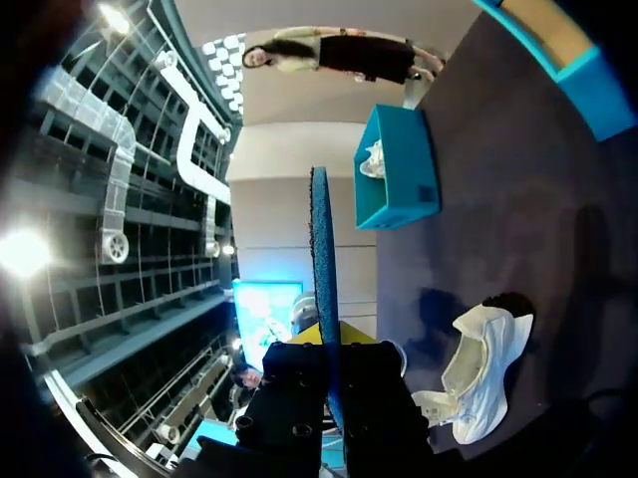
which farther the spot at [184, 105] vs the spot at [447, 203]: The spot at [184, 105].
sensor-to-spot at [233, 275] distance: 629 cm.
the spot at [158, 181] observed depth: 340 cm.
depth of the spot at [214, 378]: 494 cm.
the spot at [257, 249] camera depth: 202 cm.
